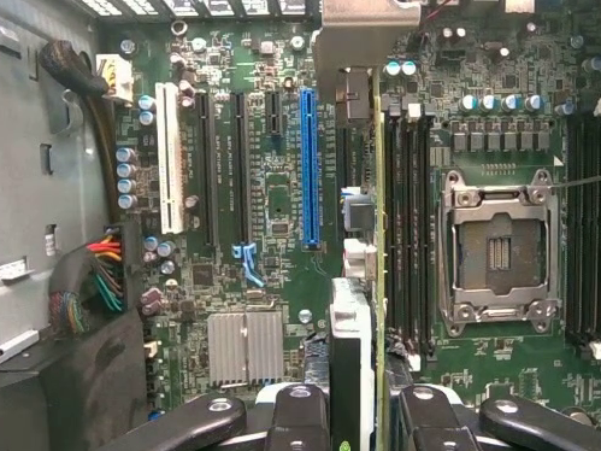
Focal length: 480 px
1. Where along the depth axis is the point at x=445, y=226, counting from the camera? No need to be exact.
approximately 28 centimetres
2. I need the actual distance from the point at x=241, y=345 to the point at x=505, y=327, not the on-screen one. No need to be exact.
approximately 16 centimetres
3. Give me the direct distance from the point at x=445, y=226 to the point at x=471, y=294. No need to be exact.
approximately 5 centimetres
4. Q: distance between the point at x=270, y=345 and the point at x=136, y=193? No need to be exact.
approximately 12 centimetres
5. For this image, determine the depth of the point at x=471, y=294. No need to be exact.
approximately 29 centimetres
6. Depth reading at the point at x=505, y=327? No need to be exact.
approximately 29 centimetres
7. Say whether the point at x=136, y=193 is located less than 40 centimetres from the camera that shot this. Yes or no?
yes
